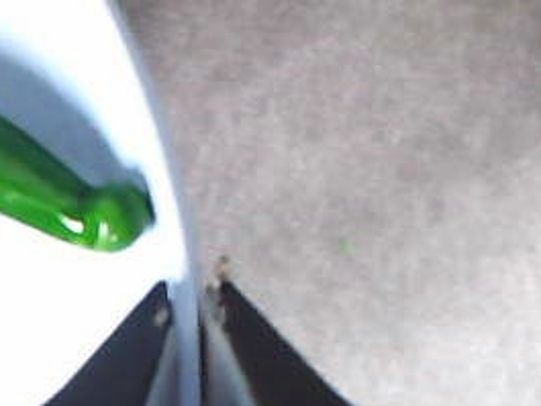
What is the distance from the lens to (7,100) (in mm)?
150

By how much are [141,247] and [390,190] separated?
8.5 cm

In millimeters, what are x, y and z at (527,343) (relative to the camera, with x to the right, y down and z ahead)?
(55, 30, 208)

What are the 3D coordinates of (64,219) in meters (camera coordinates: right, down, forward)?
(-0.032, 0.003, 0.140)

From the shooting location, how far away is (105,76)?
0.138 meters

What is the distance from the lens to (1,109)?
0.151m

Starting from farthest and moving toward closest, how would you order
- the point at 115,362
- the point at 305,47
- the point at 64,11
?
the point at 305,47 → the point at 64,11 → the point at 115,362

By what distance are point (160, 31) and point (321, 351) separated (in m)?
0.090

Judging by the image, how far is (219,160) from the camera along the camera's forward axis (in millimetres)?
233

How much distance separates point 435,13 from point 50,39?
0.313 ft

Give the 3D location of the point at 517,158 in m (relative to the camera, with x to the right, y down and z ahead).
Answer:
(0.052, -0.010, 0.201)

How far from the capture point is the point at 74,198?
0.463 ft

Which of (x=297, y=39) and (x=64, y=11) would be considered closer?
(x=64, y=11)

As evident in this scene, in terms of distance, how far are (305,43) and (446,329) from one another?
73 millimetres

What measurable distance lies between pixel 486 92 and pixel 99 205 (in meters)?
0.099

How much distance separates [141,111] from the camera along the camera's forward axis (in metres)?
0.116

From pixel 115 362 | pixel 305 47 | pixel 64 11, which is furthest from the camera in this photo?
pixel 305 47

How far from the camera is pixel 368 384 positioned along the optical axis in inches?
8.91

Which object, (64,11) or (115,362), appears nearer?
(115,362)

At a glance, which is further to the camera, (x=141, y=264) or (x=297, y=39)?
(x=297, y=39)

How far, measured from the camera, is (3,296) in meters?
0.164

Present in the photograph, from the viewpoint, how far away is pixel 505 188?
8.02 inches

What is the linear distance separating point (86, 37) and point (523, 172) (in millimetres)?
106
